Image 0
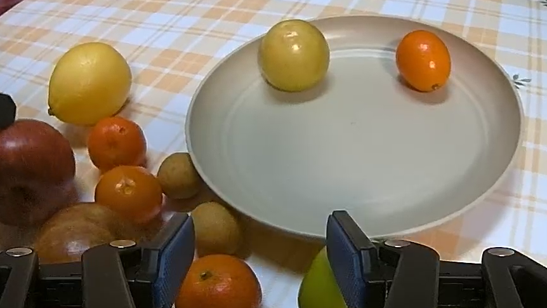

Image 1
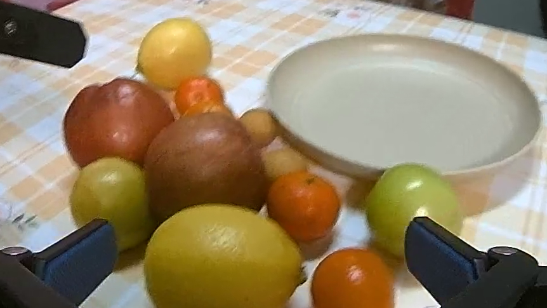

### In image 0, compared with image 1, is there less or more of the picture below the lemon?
more

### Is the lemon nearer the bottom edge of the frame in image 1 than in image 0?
yes

